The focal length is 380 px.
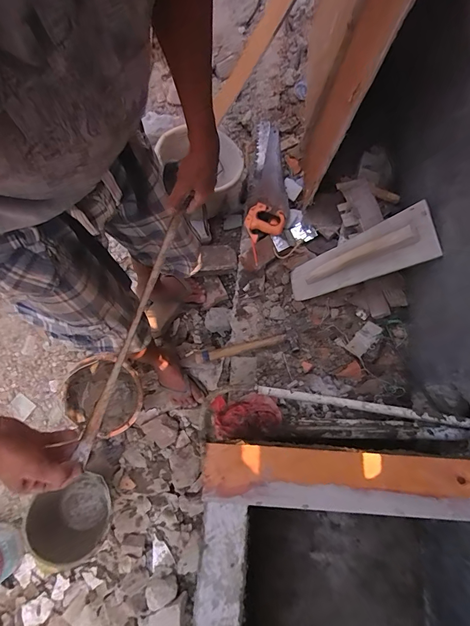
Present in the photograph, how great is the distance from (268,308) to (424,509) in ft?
2.472

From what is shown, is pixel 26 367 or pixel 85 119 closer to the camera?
pixel 85 119

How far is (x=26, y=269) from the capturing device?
56.6cm

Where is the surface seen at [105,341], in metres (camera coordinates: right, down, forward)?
(-0.296, 0.065, 0.859)

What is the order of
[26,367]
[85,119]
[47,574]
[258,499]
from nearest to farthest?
[85,119], [258,499], [47,574], [26,367]

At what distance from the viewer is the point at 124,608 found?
1116 millimetres

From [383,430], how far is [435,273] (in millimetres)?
444

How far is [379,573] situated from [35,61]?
120.8cm

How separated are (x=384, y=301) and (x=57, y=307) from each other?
0.934 meters

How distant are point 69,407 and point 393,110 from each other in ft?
4.540

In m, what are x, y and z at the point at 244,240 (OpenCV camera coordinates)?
(0.032, -0.256, 1.333)

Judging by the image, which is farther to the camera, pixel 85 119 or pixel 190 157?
pixel 190 157

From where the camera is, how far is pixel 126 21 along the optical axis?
27.6 cm

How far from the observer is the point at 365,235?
3.735ft

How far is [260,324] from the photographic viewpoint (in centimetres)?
127.1

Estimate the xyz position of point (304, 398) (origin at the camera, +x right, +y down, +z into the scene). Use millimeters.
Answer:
(175, 217, 950)

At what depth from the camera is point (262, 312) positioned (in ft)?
4.187

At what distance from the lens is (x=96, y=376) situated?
48.60 inches

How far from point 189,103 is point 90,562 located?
1.312m

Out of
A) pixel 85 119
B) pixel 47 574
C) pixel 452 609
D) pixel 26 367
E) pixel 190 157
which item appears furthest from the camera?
pixel 26 367

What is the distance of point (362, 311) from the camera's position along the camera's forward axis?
120.8cm

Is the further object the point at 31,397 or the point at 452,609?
the point at 31,397

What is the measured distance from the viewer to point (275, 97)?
1.516 meters
